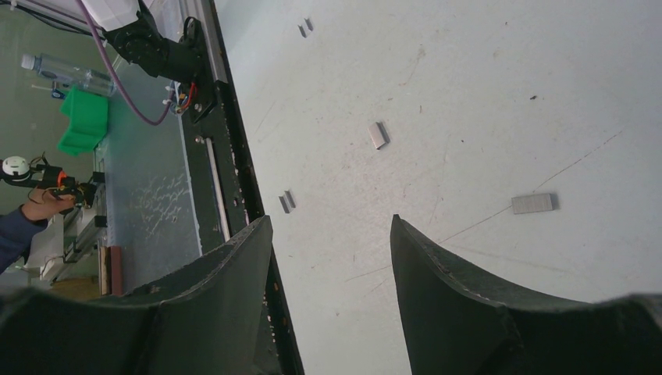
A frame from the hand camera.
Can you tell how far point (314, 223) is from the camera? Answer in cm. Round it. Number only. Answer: 39
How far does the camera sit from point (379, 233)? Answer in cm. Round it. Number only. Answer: 34
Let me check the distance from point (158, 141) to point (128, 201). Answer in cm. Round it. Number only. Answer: 17
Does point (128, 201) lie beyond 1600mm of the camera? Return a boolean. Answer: false
